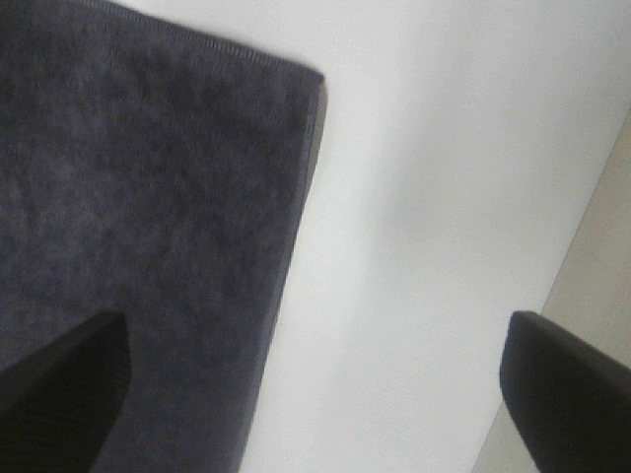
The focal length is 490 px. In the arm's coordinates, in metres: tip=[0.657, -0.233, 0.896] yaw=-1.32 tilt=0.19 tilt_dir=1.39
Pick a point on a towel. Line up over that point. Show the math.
Towel: at (149, 197)
Where the gripper would land: (358, 197)
Gap right in the picture: about -0.120 m
Gap up in the picture: about -0.006 m
Picture right, in the arm's axes = (cos(yaw), sin(yaw)) = (cos(-1.32), sin(-1.32)) = (0.248, -0.969)
Picture up, in the arm's axes = (-sin(yaw), cos(yaw)) = (0.969, 0.248)
Move = gap right * picture right + gap up * picture up = -0.120 * (0.248, -0.969) + (-0.006) * (0.969, 0.248) = (-0.036, 0.115) m
Target = tip + move = (0.657, -0.233) + (-0.036, 0.115) = (0.621, -0.118) m
Distance to move = sqrt((-0.036)^2 + 0.115^2) = 0.121 m
Already lined up (within 0.02 m)? 0.121 >= 0.02, so no
